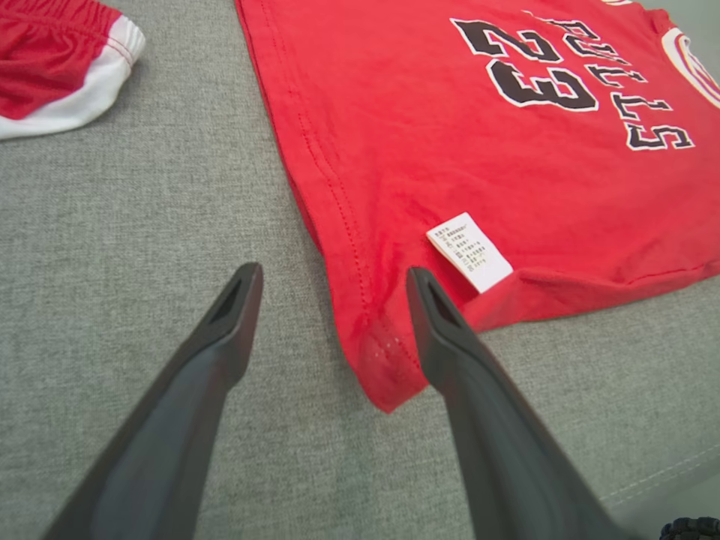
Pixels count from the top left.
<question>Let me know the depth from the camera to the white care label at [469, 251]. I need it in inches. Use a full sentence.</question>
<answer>From the lens, the white care label at [469, 251] is about 5.4 in away.</answer>
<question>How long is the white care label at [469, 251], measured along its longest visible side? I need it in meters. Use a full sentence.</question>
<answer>The maximum extent of the white care label at [469, 251] is roughly 0.029 m.</answer>
